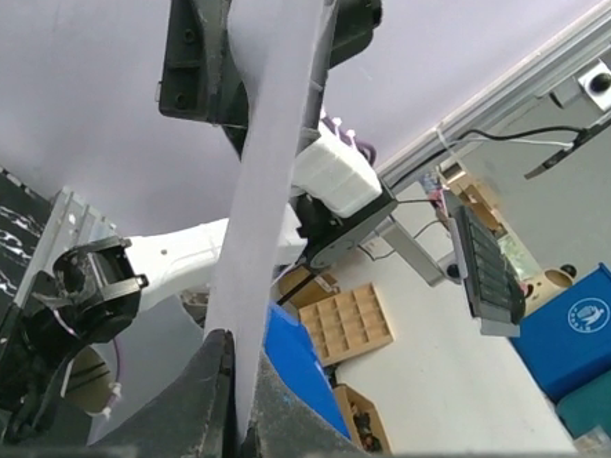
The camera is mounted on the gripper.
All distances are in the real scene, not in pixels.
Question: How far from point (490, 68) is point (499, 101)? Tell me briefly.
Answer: Approximately 5 cm.

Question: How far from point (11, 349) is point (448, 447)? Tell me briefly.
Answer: Approximately 230 cm.

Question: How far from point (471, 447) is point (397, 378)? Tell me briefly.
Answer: Approximately 52 cm.

